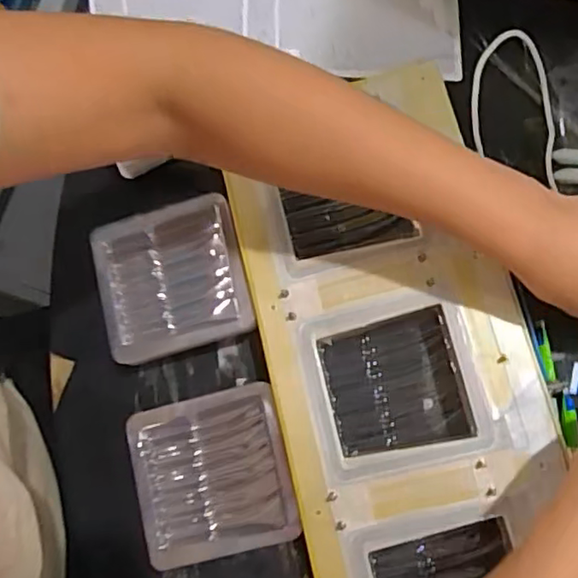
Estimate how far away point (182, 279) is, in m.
0.424
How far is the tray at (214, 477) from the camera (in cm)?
41.1
